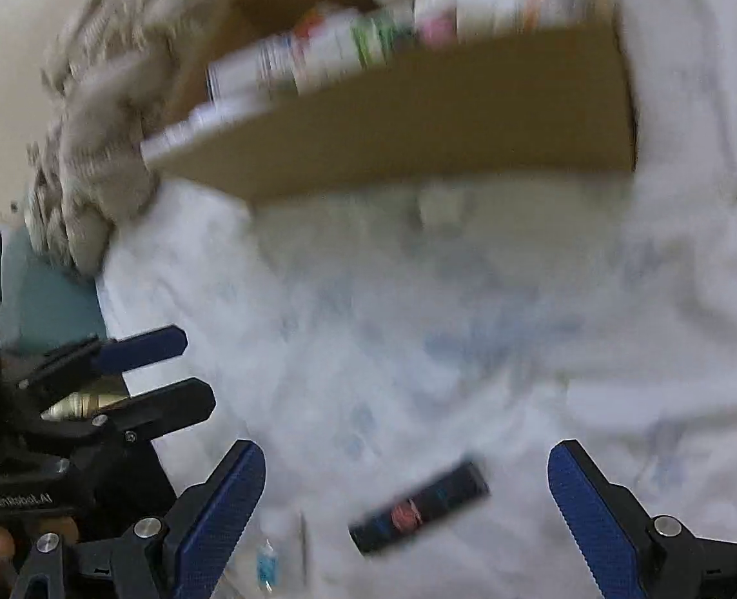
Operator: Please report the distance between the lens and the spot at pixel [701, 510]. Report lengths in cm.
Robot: 9.1 cm
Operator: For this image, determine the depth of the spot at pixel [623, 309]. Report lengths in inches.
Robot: 5.2 in
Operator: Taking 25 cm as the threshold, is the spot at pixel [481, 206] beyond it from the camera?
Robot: nope
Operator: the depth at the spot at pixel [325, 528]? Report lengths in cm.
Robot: 19.7 cm
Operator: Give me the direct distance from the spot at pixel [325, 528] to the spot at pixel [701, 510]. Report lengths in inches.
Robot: 7.5 in
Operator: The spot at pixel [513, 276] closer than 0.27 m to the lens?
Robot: yep
